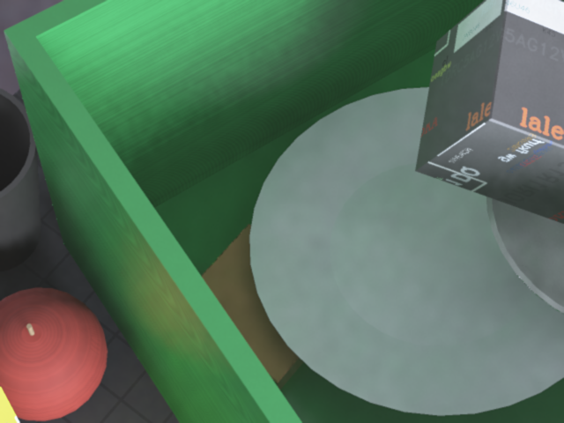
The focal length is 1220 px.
range the plate @ (x=395, y=271) to the spot at (x=152, y=26): 8 inches
farther target (the spot at (x=419, y=195), the spot at (x=152, y=26)): the spot at (x=419, y=195)
the plate @ (x=395, y=271) distance from viewpoint: 27 inches
the spot at (x=42, y=419) distance to camera: 25 inches
camera-to-spot at (x=234, y=155) distance: 29 inches
the spot at (x=345, y=135) depth value: 28 inches
distance camera to the spot at (x=209, y=278): 27 inches
